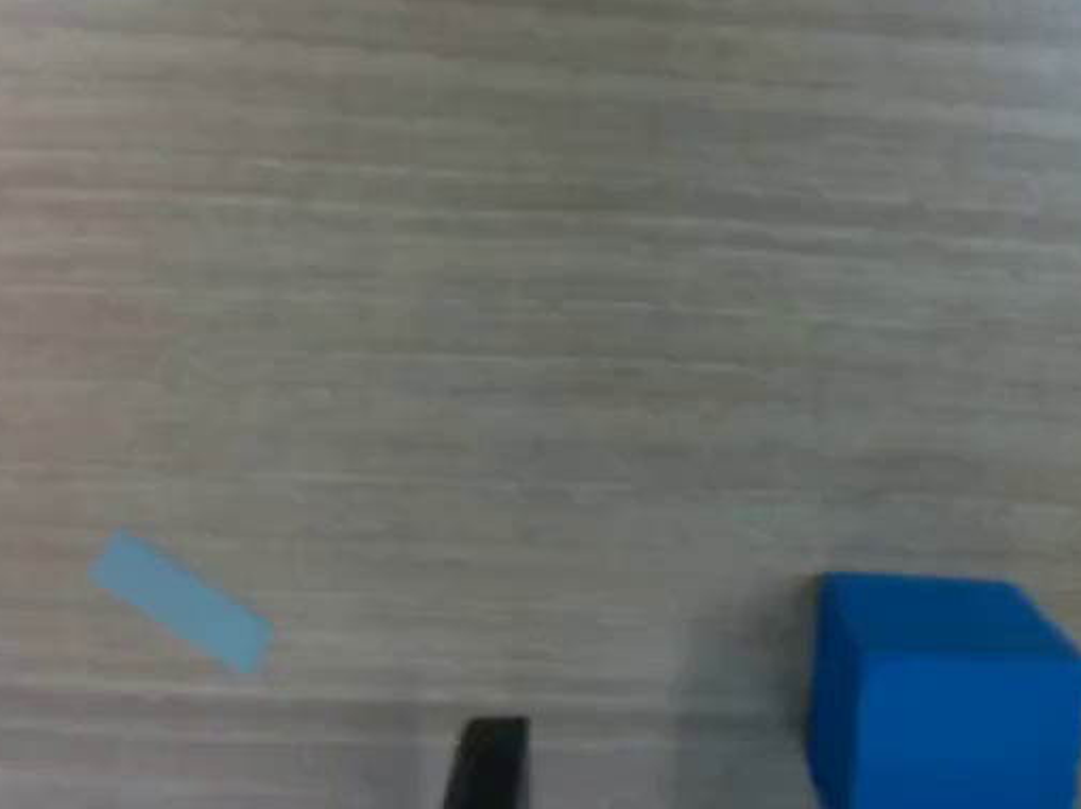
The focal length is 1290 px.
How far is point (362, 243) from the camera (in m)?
0.16
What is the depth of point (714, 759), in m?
0.17
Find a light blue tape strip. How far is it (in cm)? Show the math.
Pixel: (132, 570)
Edges: (103, 553), (262, 651)
Apparent span = sqrt((262 - 103)^2 + (651 - 553)^2) = 187 px
Actual span: about 2.3 cm
Depth = focal length * actual span / apparent span = 1290 * 2.3 / 187 = 15.9 cm
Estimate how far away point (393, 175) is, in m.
0.16
